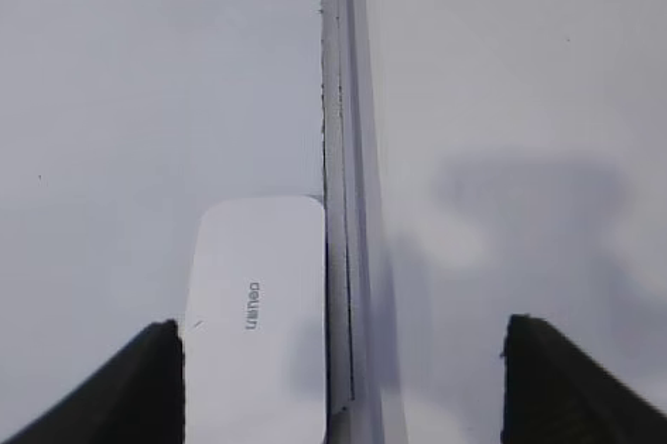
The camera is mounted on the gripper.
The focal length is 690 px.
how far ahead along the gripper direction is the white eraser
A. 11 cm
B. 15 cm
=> B
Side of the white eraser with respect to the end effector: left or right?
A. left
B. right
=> A
